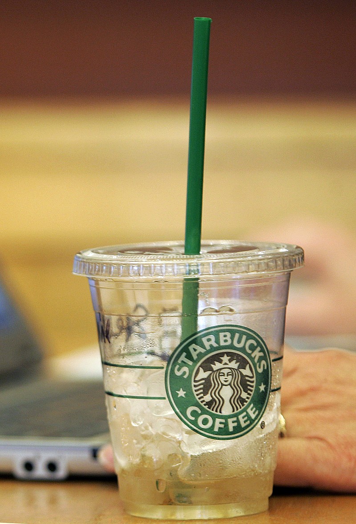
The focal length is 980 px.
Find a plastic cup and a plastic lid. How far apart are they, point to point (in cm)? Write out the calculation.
Plastic cup: pixel (195, 376), depth ~ 41.1 cm
Plastic lid: pixel (183, 263), depth ~ 41.0 cm
Difference in the image plane ~ 4.8 cm
Depth difference = 41.1 - 41.0 = 0.1 cm
Distance = sqrt(difference in the image plane**2 + depth difference**2) = sqrt(4.8**2 + 0.1**2) = 4.8 cm
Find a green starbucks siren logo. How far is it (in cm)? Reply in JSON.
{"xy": [220, 380], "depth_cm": 41.2}
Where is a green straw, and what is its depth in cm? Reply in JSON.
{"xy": [195, 169], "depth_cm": 41.8}
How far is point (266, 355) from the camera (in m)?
0.42
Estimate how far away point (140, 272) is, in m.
0.41
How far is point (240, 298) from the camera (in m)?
0.42
